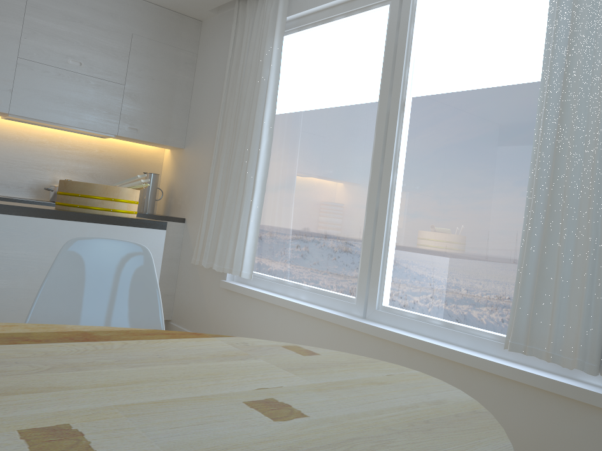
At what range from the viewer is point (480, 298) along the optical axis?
2.64 metres

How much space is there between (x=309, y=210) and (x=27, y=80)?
7.59 ft

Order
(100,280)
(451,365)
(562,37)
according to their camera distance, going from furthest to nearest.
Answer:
(451,365), (562,37), (100,280)

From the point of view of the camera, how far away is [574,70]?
219 cm

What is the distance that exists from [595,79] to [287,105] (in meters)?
2.23

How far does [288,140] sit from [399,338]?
1688 mm

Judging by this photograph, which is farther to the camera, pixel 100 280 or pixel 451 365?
pixel 451 365

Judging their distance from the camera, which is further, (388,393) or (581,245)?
(581,245)

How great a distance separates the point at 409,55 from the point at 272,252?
162 cm

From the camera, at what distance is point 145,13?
181 inches

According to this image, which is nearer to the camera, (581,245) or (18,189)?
(581,245)

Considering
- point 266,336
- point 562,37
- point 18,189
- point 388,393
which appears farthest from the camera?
point 18,189

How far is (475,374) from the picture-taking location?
252 cm

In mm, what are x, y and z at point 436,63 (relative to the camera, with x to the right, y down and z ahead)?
(724, -863, 2950)

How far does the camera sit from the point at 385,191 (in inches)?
123

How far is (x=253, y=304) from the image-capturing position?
3872mm

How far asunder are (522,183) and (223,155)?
236 centimetres

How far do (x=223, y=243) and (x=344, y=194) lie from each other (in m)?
1.06

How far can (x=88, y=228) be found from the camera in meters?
2.49

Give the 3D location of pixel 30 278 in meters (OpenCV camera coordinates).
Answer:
(-1.11, 0.22, 2.36)

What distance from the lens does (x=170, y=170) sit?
5.08m

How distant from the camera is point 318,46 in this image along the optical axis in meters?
3.75

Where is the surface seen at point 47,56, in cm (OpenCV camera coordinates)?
(-189, -126, 416)
